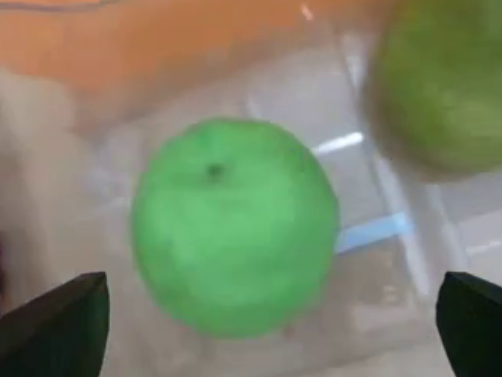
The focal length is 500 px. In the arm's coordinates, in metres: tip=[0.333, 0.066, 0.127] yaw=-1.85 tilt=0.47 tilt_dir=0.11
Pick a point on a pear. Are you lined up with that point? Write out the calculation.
Pear: at (492, 64)
Spot straight below the gripper: (288, 274)
Gap right in the image ≈ 0.070 m
Gap up in the image ≈ 0.072 m
Image right, in the arm's axes = (cos(yaw), sin(yaw)) = (cos(-1.85), sin(-1.85)) = (-0.276, -0.961)
Image up, in the arm's axes = (-sin(yaw), cos(yaw)) = (0.961, -0.276)
Move = gap right * image right + gap up * image up = 0.070 * (-0.276, -0.961) + 0.072 * (0.961, -0.276) = (0.050, -0.087) m
New position = tip + move = (0.333, 0.066) + (0.050, -0.087) = (0.383, -0.021) m
Distance to move = sqrt(0.050^2 + (-0.087)^2) = 0.100 m
Lined up (within 0.02 m)? 0.100 >= 0.02, so no
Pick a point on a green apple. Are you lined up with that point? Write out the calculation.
Green apple: at (234, 226)
Spot straight below the gripper: (288, 274)
Gap right in the image ≈ -0.017 m
Gap up in the image ≈ 0.015 m
Image right, in the arm's axes = (cos(yaw), sin(yaw)) = (cos(-1.85), sin(-1.85)) = (-0.276, -0.961)
Image up, in the arm's axes = (-sin(yaw), cos(yaw)) = (0.961, -0.276)
Move = gap right * image right + gap up * image up = -0.017 * (-0.276, -0.961) + 0.015 * (0.961, -0.276) = (0.019, 0.012) m
New position = tip + move = (0.333, 0.066) + (0.019, 0.012) = (0.352, 0.078) m
Distance to move = sqrt(0.019^2 + 0.012^2) = 0.022 m
Lined up (within 0.02 m)? 0.022 >= 0.02, so no
